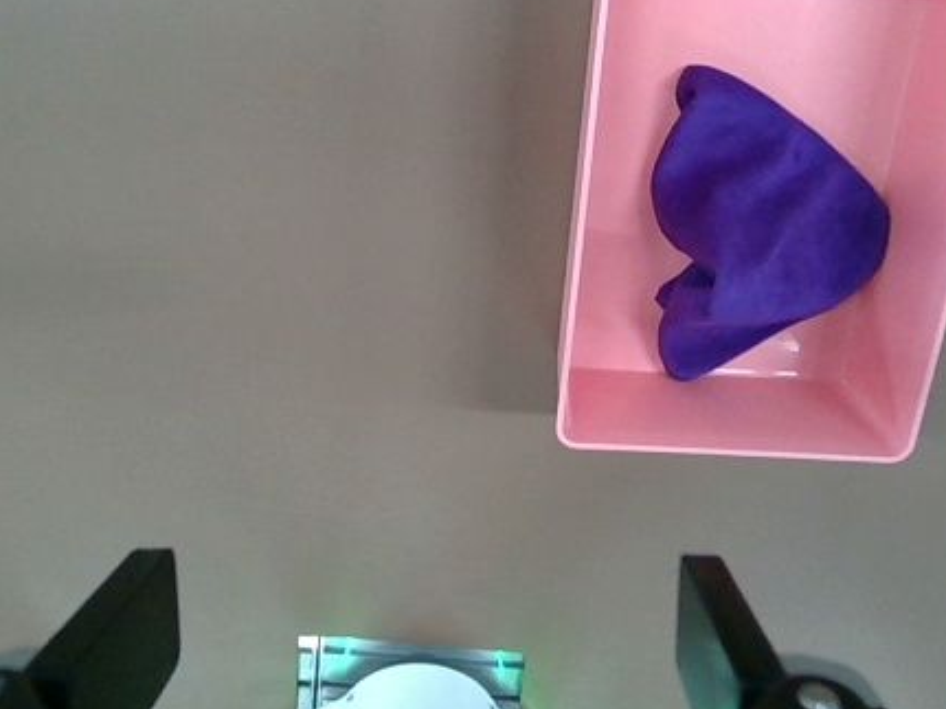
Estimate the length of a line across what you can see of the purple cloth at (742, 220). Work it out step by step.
Physical size ≈ 15.9 cm
Edge pixels: (660, 224), (888, 214)
Apparent size = √((888 − 660)² + (224 − 214)²) = 228 px
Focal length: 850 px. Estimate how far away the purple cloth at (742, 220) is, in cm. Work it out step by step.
Distance = focal length × physical size ÷ apparent size = 850 × 15.9 ÷ 228 = 59.3 cm
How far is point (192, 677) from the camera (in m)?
0.746
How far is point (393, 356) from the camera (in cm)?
64.3
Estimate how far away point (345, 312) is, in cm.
63.1
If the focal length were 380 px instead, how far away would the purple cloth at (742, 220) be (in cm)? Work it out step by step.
Distance = focal length × physical size ÷ apparent size = 380 × 15.9 ÷ 228 = 26.5 cm
